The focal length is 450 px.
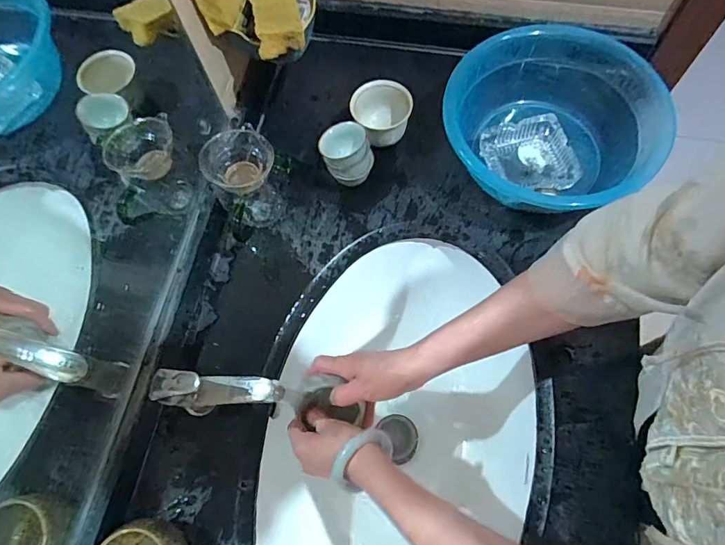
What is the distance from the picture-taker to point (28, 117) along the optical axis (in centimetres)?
69.6

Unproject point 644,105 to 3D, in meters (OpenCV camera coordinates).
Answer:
(0.358, -0.210, 0.577)

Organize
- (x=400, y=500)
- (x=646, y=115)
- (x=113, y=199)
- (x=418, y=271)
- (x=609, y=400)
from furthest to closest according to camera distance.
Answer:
(x=418, y=271)
(x=113, y=199)
(x=646, y=115)
(x=609, y=400)
(x=400, y=500)

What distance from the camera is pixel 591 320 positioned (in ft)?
1.31

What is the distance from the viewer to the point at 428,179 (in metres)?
0.62

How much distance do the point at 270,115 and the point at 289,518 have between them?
582mm

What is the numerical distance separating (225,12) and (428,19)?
0.30 meters

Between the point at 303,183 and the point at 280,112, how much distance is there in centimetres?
12.6

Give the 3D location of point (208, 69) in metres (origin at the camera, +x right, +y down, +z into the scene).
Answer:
(-0.178, -0.233, 0.541)

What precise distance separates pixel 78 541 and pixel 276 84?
0.60m

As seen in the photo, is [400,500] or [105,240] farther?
[105,240]

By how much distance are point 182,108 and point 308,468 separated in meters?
0.56

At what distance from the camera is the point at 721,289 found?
11.49 inches

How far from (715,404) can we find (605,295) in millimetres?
126

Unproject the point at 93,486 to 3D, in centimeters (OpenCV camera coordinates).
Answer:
(-27.4, 22.0, 44.9)

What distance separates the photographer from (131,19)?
0.53 m

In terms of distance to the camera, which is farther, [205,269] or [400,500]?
[205,269]

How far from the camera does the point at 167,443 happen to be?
1.613 ft

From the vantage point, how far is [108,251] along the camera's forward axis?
1.998 ft

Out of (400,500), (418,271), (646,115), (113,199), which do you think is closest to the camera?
(400,500)

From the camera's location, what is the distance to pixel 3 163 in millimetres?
673

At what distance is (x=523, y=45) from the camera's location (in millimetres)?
598
